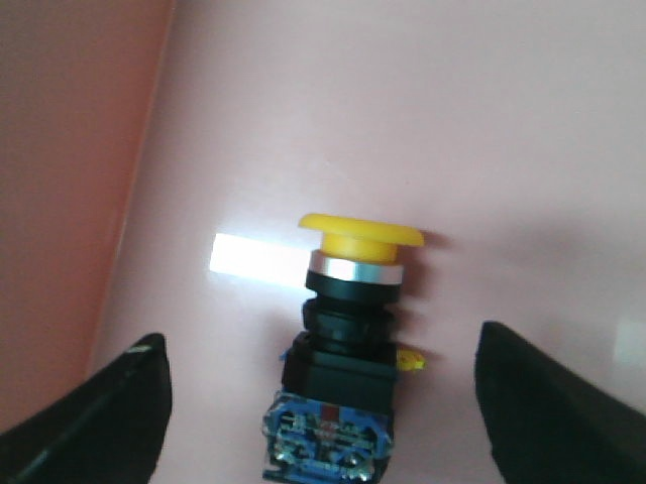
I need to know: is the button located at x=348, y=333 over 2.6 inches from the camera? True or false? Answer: true
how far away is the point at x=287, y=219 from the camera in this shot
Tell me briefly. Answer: Maybe 7.2 inches.
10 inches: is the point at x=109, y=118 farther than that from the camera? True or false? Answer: false
